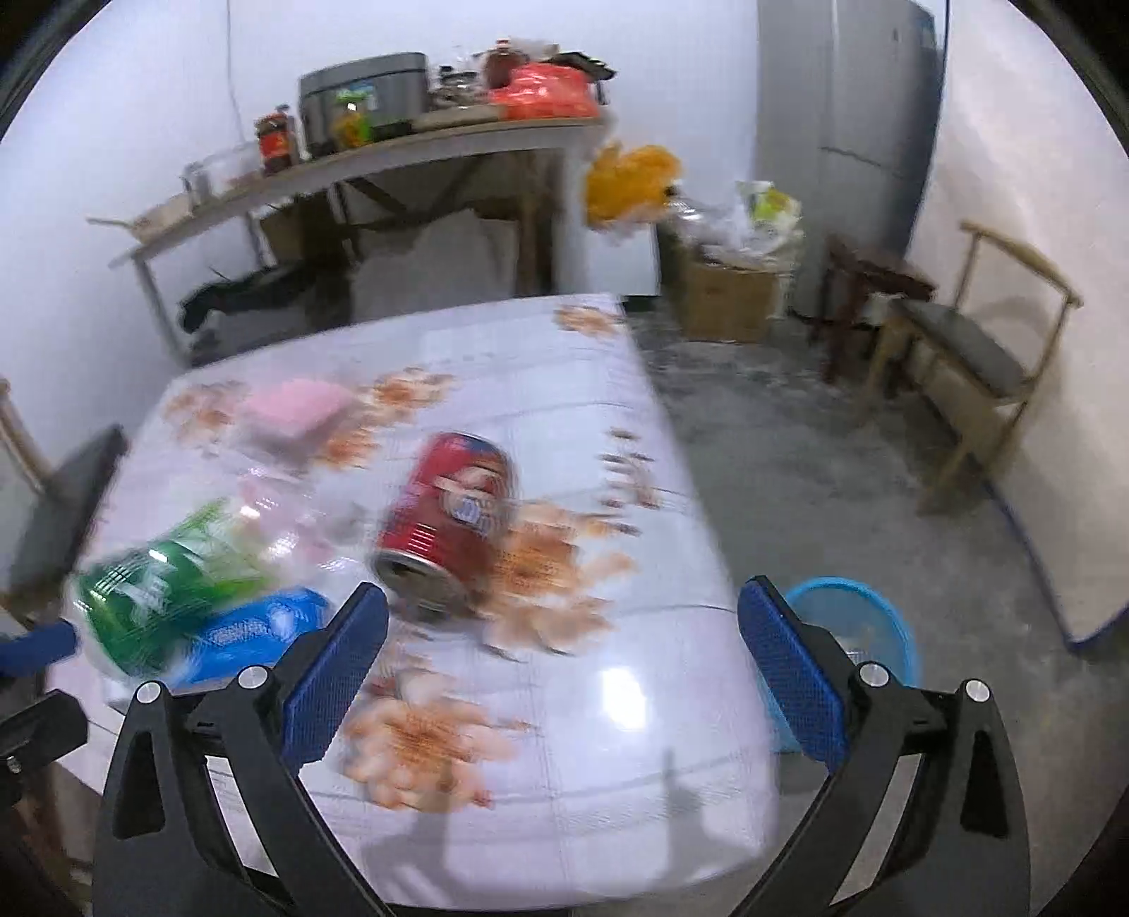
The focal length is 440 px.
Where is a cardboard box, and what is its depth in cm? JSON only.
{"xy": [727, 297], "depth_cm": 127.1}
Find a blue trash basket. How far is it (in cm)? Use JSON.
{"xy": [864, 635], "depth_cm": 49.9}
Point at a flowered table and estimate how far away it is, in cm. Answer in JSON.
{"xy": [635, 761], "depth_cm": 17.5}
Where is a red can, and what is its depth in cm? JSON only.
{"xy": [447, 526], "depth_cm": 21.4}
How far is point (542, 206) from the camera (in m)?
1.44
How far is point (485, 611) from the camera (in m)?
0.24
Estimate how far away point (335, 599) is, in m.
0.25
